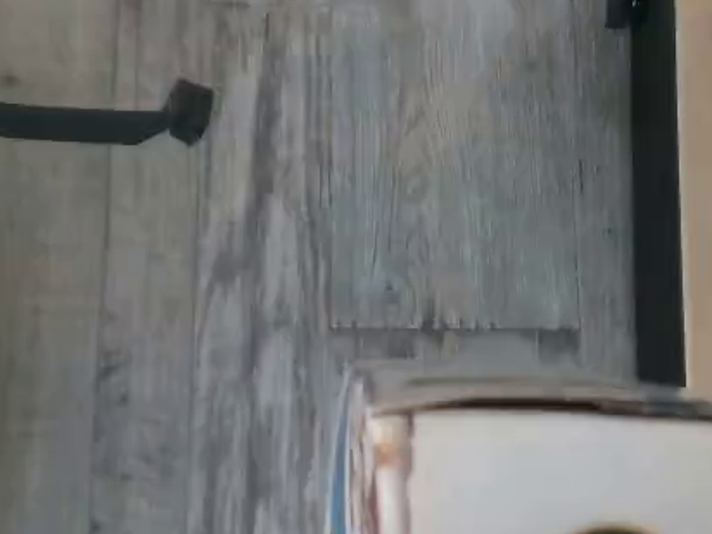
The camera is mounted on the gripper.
Query: Point (410, 317) is how far from the camera, in centimetres?
Result: 54.6
Query: What's the depth of point (7, 367) in this frame, in centimetres?
Result: 53.1
Query: Give me the range from the camera to the black frame post at (650, 168). Use centimetres.
Result: 53.1
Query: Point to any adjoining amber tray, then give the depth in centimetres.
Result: not in the image
